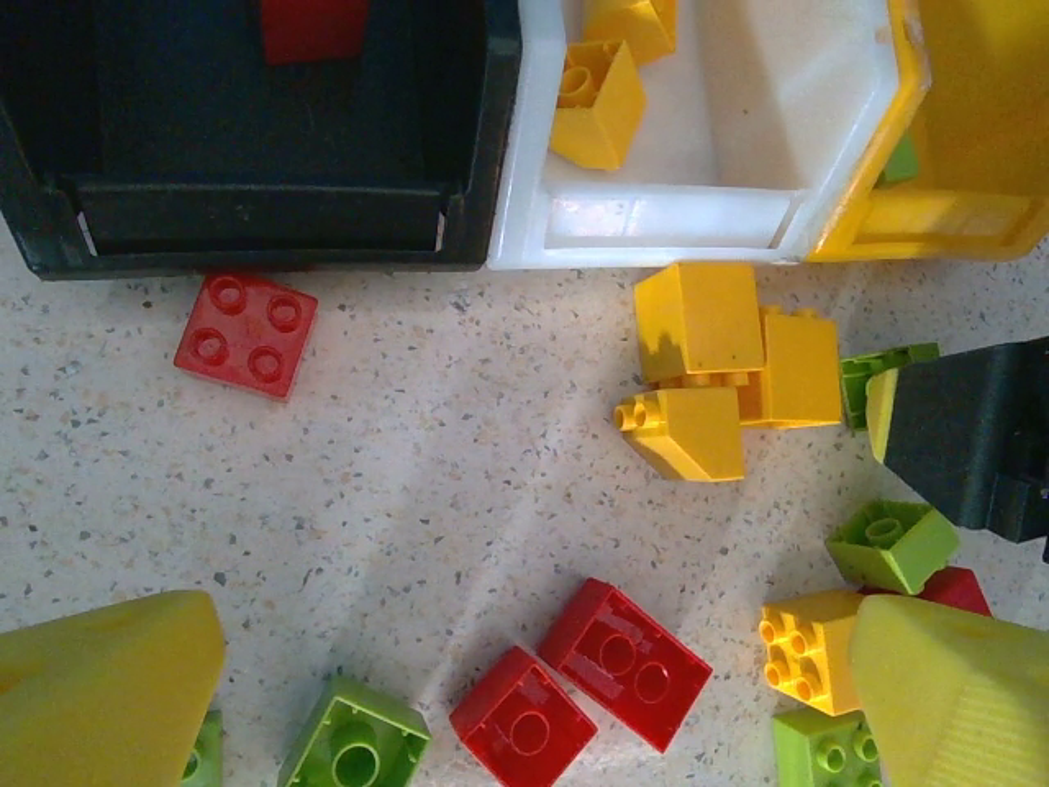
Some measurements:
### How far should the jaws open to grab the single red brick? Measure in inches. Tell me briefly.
Something like 1.3 inches.

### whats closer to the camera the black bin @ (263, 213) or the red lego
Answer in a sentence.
It looks like the black bin is nearer.

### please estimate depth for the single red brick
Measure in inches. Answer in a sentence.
The camera is 7.2 inches from the single red brick.

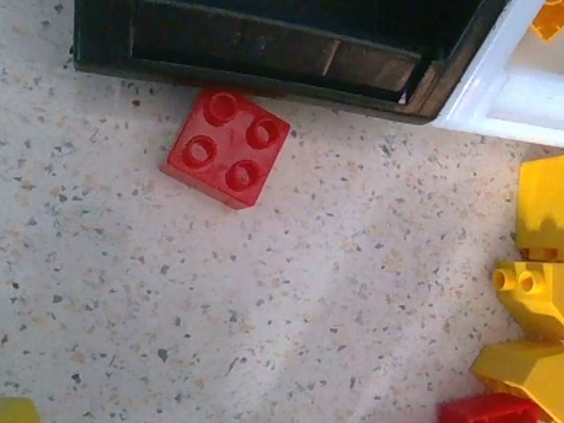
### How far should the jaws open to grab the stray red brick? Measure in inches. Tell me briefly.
Something like 1.3 inches.

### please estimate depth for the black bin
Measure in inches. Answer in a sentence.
The camera is 6.6 inches from the black bin.

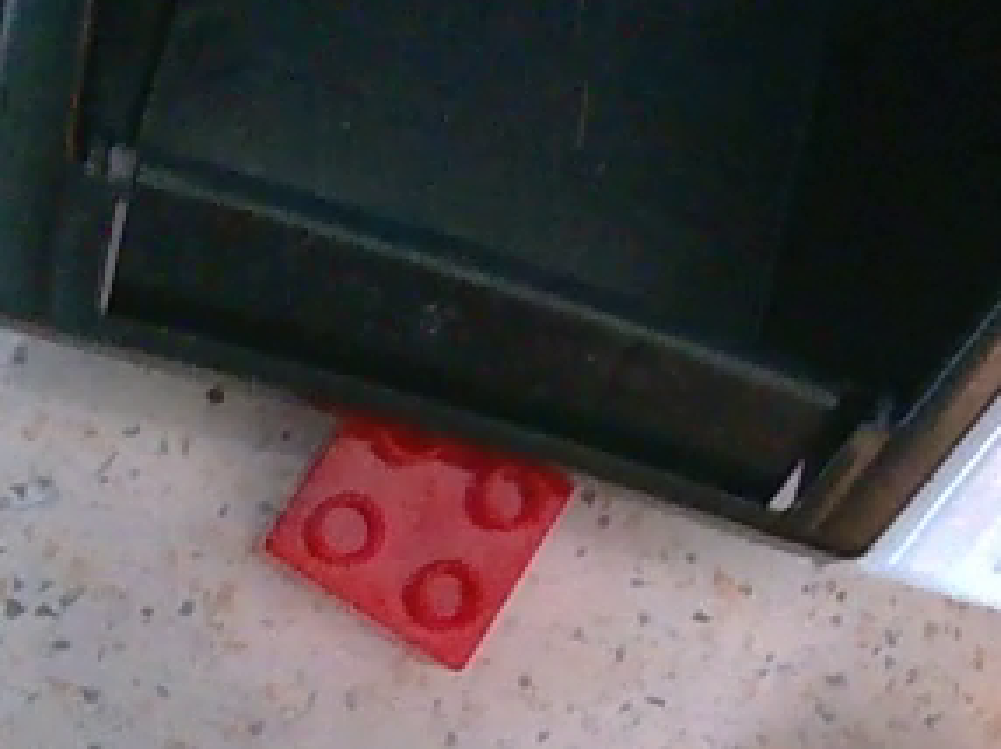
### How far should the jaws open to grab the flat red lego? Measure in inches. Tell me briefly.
Something like 1.2 inches.

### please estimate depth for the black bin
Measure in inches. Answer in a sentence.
The camera is 8.3 inches from the black bin.

